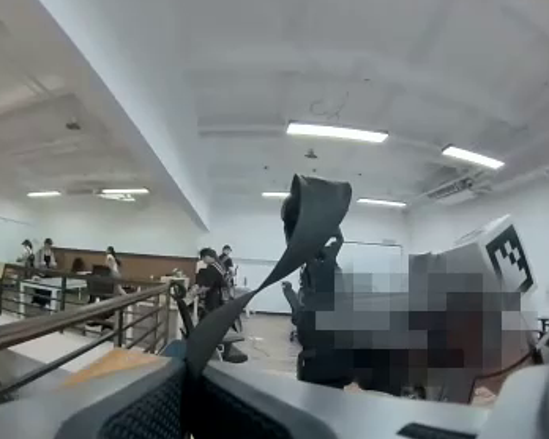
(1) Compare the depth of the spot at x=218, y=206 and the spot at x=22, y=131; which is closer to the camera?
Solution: The spot at x=22, y=131
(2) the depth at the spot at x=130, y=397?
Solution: 0.05 meters
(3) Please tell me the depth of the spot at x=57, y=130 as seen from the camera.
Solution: 2.46 meters
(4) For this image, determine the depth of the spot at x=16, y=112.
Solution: 1.86 meters
